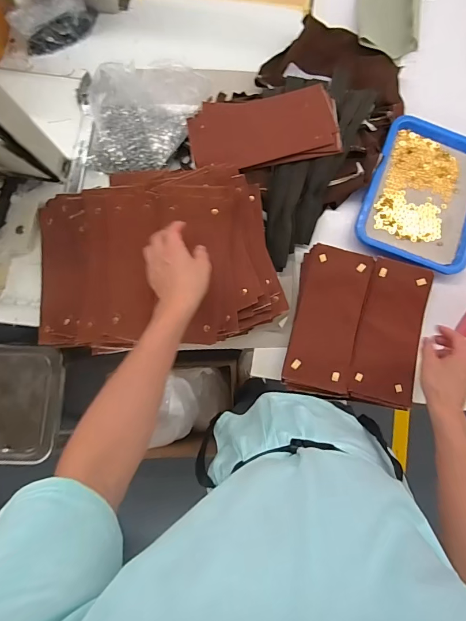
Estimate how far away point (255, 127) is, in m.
0.691
